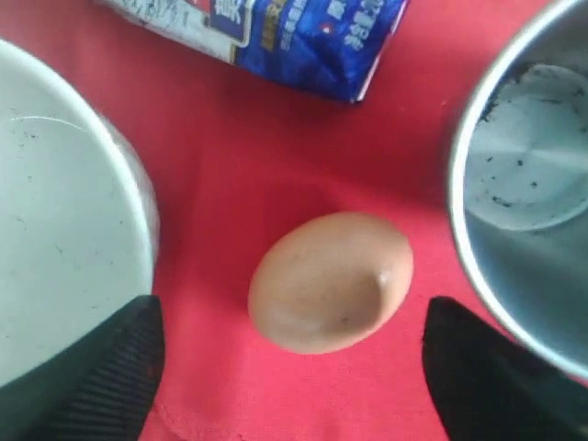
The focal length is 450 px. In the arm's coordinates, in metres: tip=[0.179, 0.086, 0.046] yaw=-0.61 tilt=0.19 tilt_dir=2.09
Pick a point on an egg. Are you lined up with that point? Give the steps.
Egg: pixel (331, 280)
Going straight down, the gripper lands at: (307, 296)
Gap right in the picture ≈ 0.007 m
Gap up in the picture ≈ 0.005 m
Picture right, in the arm's axes = (cos(yaw), sin(yaw)) = (cos(-0.61), sin(-0.61)) = (0.820, -0.573)
Picture up, in the arm's axes = (-sin(yaw), cos(yaw)) = (0.573, 0.820)
Move = gap right × picture right + gap up × picture up = 0.007 × (0.820, -0.573) + 0.005 × (0.573, 0.820) = (0.009, 0.000) m
Target = tip + move = (0.179, 0.086) + (0.009, 0.000) = (0.188, 0.086) m
Distance to move = √(0.009² + 0.000²) = 0.009 m
Lined up (within 0.02 m)? 0.009 < 0.02, so yes
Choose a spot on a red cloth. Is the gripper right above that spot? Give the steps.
Red cloth: pixel (276, 138)
Going straight down, the gripper lands at: (307, 296)
Gap right in the picture ≈ -0.018 m
Gap up in the picture ≈ 0.043 m
Picture right, in the arm's axes = (cos(yaw), sin(yaw)) = (cos(-0.61), sin(-0.61)) = (0.820, -0.573)
Picture up, in the arm's axes = (-sin(yaw), cos(yaw)) = (0.573, 0.820)
Move = gap right × picture right + gap up × picture up = -0.018 × (0.820, -0.573) + 0.043 × (0.573, 0.820) = (0.010, 0.046) m
Target = tip + move = (0.179, 0.086) + (0.010, 0.046) = (0.189, 0.132) m
Distance to move = √(0.010² + 0.046²) = 0.047 m
Lined up (within 0.02 m)? 0.047 ≥ 0.02, so no
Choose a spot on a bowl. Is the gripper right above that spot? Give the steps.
Bowl: pixel (55, 230)
Going straight down, the gripper lands at: (307, 296)
Gap right in the picture ≈ -0.106 m
Gap up in the picture ≈ 0.003 m
Picture right, in the arm's axes = (cos(yaw), sin(yaw)) = (cos(-0.61), sin(-0.61)) = (0.820, -0.573)
Picture up, in the arm's axes = (-sin(yaw), cos(yaw)) = (0.573, 0.820)
Move = gap right × picture right + gap up × picture up = -0.106 × (0.820, -0.573) + 0.003 × (0.573, 0.820) = (-0.085, 0.063) m
Target = tip + move = (0.179, 0.086) + (-0.085, 0.063) = (0.094, 0.149) m
Distance to move = √((-0.085)² + 0.063²) = 0.106 m
Lined up (within 0.02 m)? 0.106 ≥ 0.02, so no
